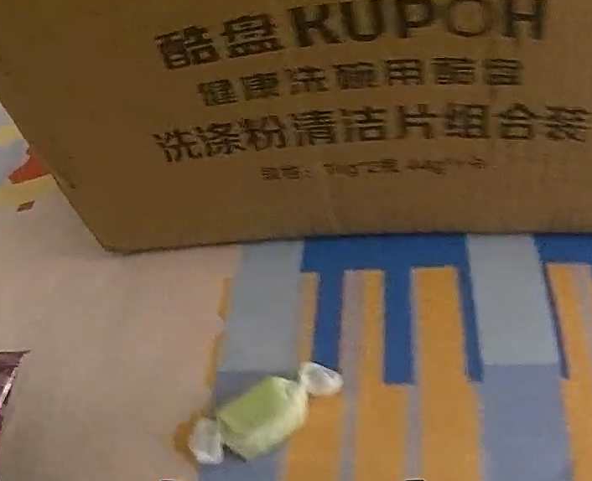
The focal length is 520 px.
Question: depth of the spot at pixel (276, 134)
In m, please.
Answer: I'd say 0.159 m.

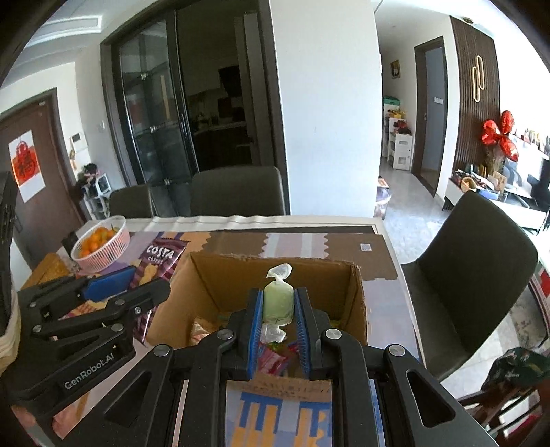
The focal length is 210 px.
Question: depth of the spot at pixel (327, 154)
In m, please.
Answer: I'd say 1.218 m.

